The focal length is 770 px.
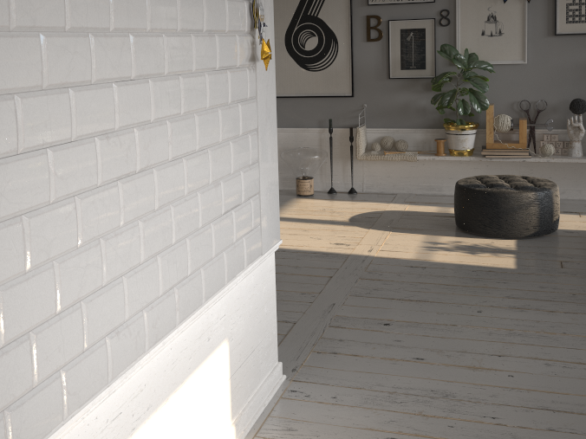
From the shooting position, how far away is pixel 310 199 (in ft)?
22.7

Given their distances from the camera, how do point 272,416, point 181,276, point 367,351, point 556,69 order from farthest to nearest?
point 556,69 > point 367,351 > point 272,416 > point 181,276

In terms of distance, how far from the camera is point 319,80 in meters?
7.05

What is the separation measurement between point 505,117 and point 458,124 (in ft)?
1.29

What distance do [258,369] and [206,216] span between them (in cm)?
88

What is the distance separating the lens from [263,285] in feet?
10.0

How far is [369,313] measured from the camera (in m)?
4.06

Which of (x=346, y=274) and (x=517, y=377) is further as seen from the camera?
(x=346, y=274)

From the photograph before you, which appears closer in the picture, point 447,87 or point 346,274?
point 346,274

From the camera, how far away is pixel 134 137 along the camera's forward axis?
1.92 meters

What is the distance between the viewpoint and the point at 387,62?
6858mm

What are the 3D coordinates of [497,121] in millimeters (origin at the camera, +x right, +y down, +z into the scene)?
(1711, -823, 6457)

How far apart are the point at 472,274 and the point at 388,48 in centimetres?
282

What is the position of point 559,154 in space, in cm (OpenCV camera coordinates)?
(224, -55, 654)

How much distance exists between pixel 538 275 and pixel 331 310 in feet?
4.40

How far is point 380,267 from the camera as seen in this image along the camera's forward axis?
15.9 ft

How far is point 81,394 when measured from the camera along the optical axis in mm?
1760

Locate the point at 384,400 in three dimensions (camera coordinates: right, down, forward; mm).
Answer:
(354, 698, 3118)

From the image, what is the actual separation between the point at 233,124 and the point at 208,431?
101 centimetres

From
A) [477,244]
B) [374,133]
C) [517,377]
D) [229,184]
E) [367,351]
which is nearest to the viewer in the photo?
[229,184]

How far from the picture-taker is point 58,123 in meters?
1.59

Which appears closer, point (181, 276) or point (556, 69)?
point (181, 276)

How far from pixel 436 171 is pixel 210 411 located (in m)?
4.77
